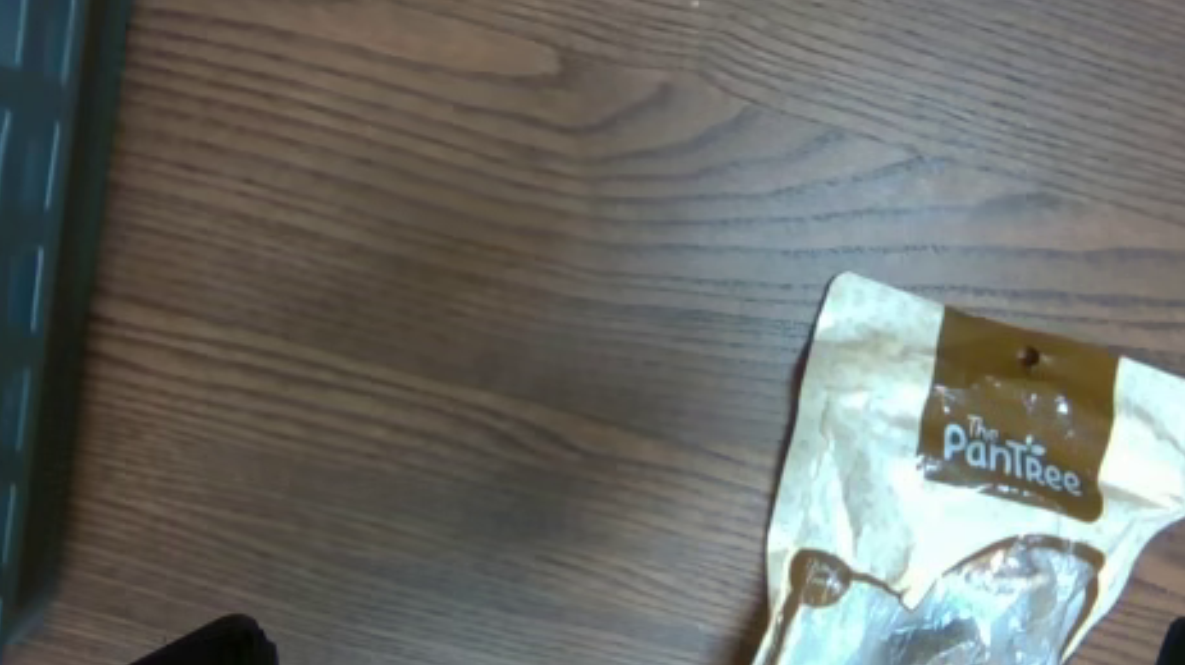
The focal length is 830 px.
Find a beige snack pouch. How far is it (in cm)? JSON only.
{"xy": [996, 456], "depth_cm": 29.0}
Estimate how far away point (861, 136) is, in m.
0.30
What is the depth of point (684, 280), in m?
0.30
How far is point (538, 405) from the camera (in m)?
0.30
